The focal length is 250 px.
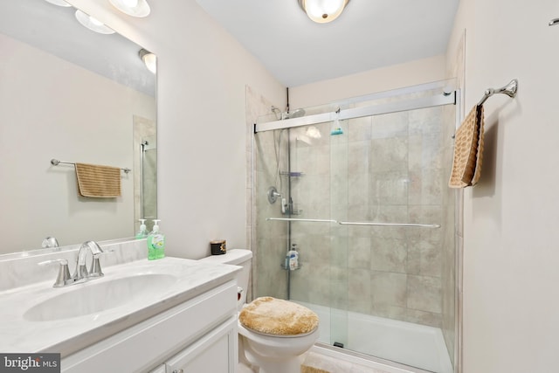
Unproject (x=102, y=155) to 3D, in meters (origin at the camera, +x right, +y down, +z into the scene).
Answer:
(-0.84, -0.15, 1.17)

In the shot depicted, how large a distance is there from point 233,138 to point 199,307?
1453 mm

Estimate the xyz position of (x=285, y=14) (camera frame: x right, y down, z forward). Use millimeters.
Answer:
(41, -1252, 1796)

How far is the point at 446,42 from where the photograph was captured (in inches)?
82.1

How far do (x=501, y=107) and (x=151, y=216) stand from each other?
1631 millimetres

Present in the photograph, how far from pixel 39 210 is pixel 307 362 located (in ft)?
5.82

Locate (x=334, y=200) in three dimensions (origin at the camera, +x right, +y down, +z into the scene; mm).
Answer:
(498, 126, 2217)

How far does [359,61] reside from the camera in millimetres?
2395

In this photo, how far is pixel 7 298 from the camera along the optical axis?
77cm

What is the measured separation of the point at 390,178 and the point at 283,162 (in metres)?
1.02

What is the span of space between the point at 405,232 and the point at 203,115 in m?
1.99

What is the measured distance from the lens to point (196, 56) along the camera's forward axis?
1.70 m

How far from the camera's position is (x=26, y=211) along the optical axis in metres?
0.92

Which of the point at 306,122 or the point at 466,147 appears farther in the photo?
the point at 306,122

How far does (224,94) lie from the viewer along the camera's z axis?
1959 millimetres

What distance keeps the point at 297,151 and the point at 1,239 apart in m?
2.04

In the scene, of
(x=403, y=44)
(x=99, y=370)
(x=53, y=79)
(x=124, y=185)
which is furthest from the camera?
(x=403, y=44)

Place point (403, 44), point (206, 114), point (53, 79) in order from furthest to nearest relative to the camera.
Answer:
point (403, 44)
point (206, 114)
point (53, 79)

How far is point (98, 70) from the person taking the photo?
1162 millimetres

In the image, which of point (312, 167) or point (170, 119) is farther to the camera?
point (312, 167)

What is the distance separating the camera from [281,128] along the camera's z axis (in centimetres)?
236

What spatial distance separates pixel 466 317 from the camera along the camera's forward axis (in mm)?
1340

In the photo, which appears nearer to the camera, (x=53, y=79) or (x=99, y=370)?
(x=99, y=370)
